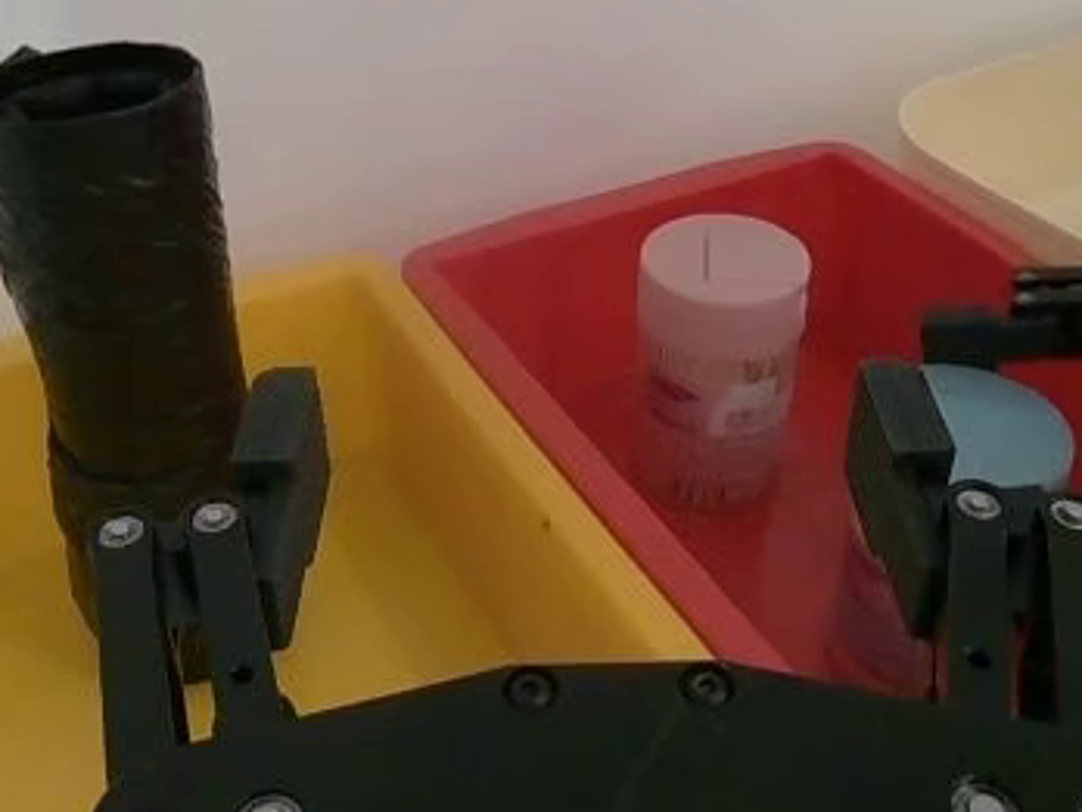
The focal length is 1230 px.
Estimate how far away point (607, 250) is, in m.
0.425
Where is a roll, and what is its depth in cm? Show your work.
Pixel: (107, 256)
Opposite edges: (31, 344), (230, 293)
Size in the image = sqrt((230 - 31)^2 + (344 - 293)^2) = 205 px
Actual size ≈ 4.4 cm
Depth = focal length * actual size / size in the image = 1230 * 4.4 / 205 = 26.4 cm
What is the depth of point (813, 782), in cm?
10.9
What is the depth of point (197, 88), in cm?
25.8
